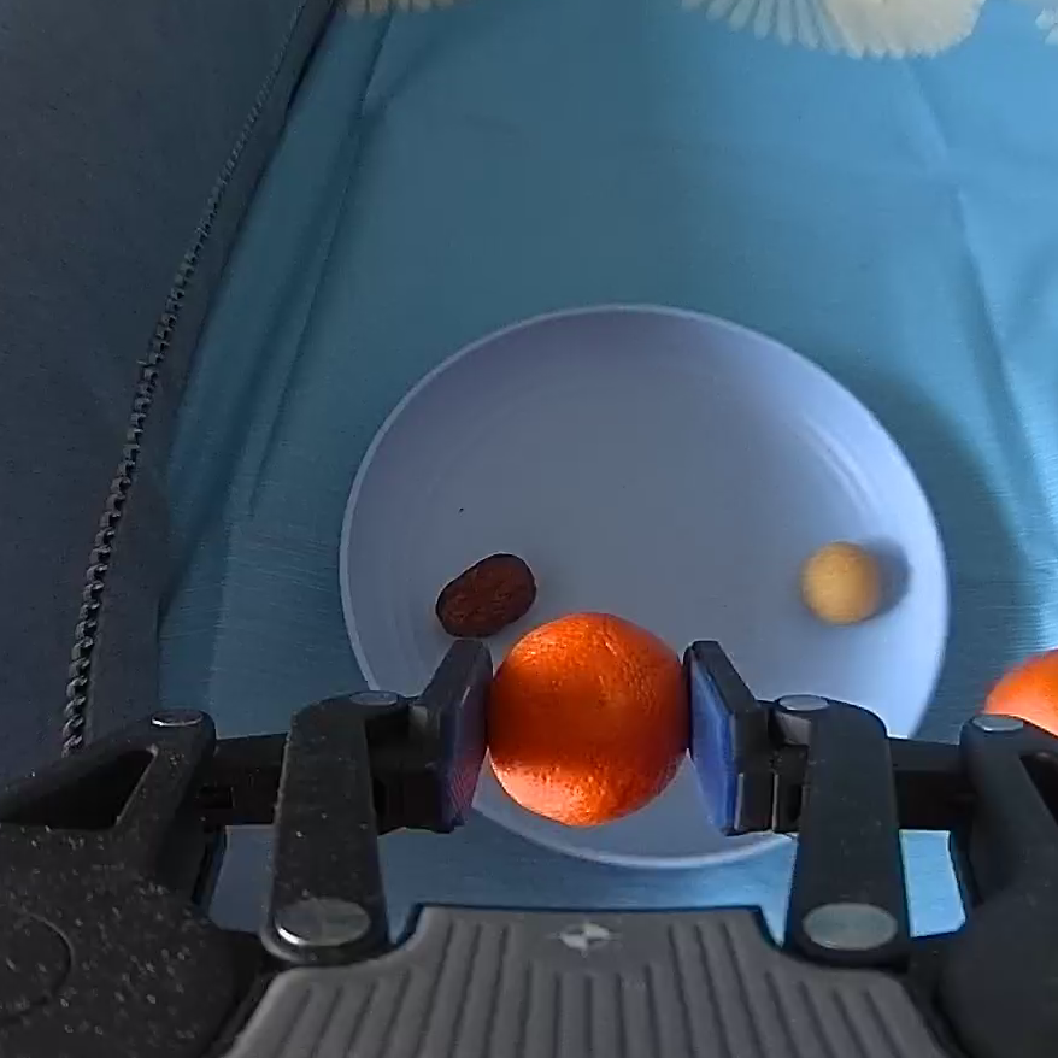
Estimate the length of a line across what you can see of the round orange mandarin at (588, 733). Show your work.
Physical size ~ 3.5 cm
Endpoints: (588, 612), (588, 827)
Size in the image = 827 - 612 = 215 px
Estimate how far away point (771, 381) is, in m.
0.33
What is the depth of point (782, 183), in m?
0.42
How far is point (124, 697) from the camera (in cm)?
23.6
